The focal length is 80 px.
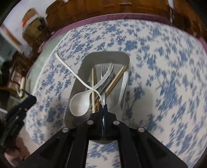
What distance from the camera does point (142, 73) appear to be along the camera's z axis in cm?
20.2

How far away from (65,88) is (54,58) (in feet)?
0.829

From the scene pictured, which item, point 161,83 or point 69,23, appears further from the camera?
point 69,23

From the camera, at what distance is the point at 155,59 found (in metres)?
0.204

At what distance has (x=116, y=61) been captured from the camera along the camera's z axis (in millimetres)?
216

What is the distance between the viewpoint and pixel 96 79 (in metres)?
0.232

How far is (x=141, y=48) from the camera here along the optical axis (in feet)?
0.769

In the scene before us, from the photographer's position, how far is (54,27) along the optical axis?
103.6 centimetres

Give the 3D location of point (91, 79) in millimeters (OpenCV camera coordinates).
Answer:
(-36, -23, 239)

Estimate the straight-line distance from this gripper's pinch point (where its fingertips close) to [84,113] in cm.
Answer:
8.6

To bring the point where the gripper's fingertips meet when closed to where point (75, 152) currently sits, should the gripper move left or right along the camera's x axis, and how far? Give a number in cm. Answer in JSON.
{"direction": "left", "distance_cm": 2.1}

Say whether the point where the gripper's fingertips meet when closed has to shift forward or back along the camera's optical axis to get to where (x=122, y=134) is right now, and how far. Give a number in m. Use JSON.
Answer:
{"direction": "back", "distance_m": 0.068}

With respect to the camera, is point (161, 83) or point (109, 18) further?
point (109, 18)

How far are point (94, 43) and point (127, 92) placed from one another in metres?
0.254

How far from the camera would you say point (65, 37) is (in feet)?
1.463

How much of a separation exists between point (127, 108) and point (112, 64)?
0.131 meters

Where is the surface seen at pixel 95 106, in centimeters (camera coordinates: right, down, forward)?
(-1.9, 4.6, 18.5)

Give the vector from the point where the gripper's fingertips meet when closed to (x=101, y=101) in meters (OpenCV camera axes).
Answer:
(-0.005, -0.003, 0.053)

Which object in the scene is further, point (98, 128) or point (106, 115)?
point (106, 115)

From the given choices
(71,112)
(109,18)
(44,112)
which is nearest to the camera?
(71,112)

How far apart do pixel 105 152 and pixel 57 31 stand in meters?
1.677

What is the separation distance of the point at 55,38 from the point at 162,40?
78.4 centimetres

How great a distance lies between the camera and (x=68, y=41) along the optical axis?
40.7 centimetres

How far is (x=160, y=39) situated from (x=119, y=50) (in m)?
0.201

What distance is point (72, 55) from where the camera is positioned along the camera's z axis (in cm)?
32.4

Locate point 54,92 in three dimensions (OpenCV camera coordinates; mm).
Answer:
(-191, 23, 270)

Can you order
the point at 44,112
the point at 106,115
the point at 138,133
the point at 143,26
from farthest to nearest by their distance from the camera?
the point at 143,26
the point at 44,112
the point at 106,115
the point at 138,133
